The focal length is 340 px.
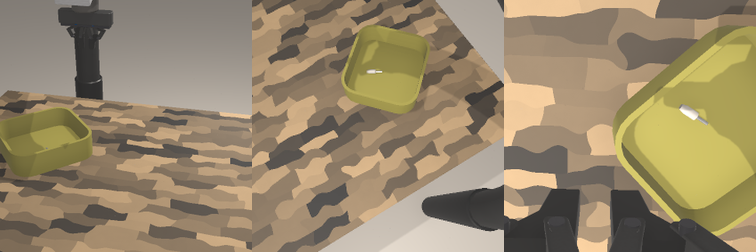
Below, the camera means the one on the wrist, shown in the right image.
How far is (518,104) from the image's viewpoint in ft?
1.300

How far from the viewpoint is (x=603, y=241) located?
1.526ft

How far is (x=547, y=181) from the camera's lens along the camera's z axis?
16.90 inches

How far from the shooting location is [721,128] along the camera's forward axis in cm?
42.8

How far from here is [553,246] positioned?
0.079 m

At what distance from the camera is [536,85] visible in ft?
1.286

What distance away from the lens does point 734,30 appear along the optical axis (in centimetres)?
34.1

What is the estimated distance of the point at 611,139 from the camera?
16.58 inches
